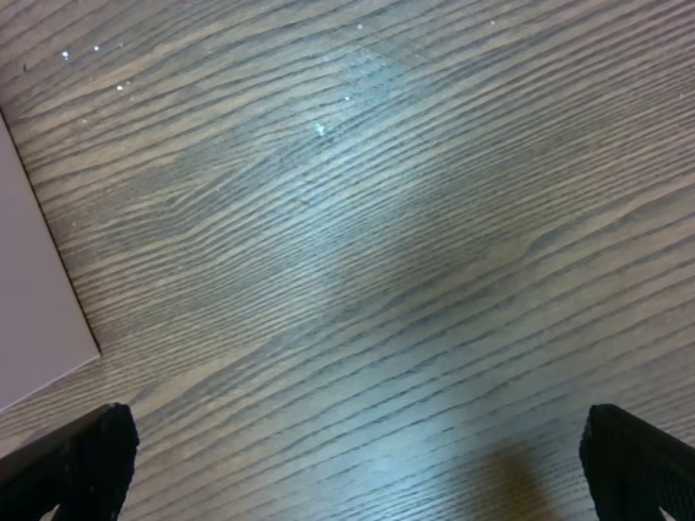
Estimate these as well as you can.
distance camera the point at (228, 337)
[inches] 10.2 in
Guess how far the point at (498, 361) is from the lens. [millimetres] 248 mm
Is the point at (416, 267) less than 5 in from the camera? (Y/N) N
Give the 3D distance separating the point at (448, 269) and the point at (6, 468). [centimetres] 20.5 cm
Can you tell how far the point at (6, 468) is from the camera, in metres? 0.067 m
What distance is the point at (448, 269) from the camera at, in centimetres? 24.3 cm
